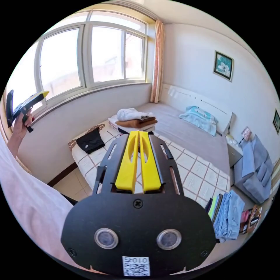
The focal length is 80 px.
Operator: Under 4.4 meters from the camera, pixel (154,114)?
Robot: yes
